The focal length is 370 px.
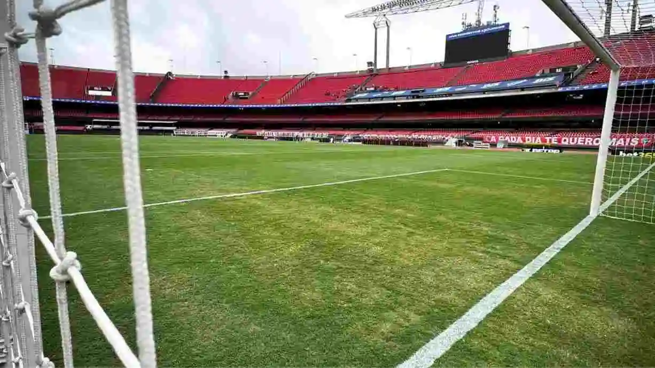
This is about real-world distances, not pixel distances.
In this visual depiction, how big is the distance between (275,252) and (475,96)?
37069mm

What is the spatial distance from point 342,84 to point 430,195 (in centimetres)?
4938

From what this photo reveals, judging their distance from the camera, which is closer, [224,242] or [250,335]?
[250,335]

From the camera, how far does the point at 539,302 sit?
8.64 ft

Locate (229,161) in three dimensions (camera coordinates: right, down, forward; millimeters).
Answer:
(-3323, -783, 12594)

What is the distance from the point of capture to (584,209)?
233 inches

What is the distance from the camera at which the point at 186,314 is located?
2.36 meters

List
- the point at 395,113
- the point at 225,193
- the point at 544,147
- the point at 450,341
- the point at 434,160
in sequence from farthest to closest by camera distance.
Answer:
1. the point at 395,113
2. the point at 544,147
3. the point at 434,160
4. the point at 225,193
5. the point at 450,341

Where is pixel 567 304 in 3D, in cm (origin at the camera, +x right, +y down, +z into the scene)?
(169, 85, 261)

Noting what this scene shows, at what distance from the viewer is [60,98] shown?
4788 centimetres

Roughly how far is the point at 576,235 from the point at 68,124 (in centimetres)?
5845

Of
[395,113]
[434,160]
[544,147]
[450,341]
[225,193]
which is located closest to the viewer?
[450,341]

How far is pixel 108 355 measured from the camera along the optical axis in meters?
1.92

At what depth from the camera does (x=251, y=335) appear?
2.13 meters

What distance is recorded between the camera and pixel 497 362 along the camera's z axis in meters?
1.93

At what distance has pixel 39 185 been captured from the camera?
684 cm

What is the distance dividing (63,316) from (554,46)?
1928 inches

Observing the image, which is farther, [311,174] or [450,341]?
[311,174]

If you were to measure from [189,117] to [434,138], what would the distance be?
38.5 metres

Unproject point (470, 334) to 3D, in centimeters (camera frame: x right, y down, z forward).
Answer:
(85, 89, 219)

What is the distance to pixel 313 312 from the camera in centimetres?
240

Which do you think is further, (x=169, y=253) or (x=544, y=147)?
(x=544, y=147)

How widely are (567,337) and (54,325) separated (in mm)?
3056
